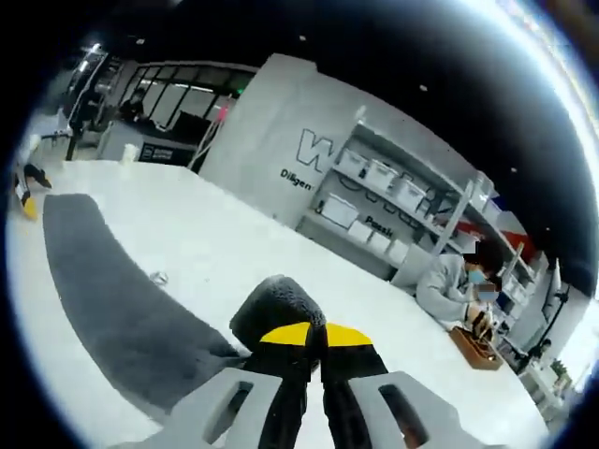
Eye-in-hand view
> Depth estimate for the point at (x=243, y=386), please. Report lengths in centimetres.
about 5.2 cm
